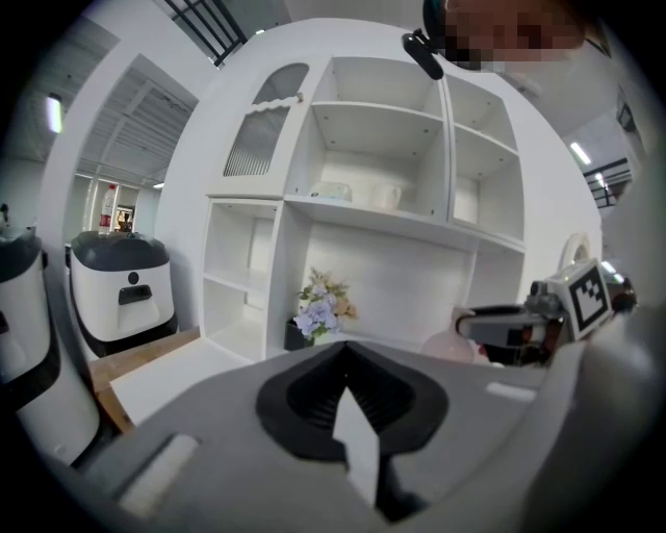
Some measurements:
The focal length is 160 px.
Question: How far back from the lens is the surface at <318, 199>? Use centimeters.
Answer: About 35.8 cm from the camera.

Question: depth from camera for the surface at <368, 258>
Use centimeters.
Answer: The camera is 59.2 cm from the surface at <368, 258>.

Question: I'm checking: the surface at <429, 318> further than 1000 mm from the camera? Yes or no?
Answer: No

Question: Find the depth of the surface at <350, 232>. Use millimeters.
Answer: Maybe 595 mm.

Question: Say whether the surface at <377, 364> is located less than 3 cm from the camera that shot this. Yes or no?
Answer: No

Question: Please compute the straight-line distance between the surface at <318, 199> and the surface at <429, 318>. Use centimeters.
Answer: 60.5 cm

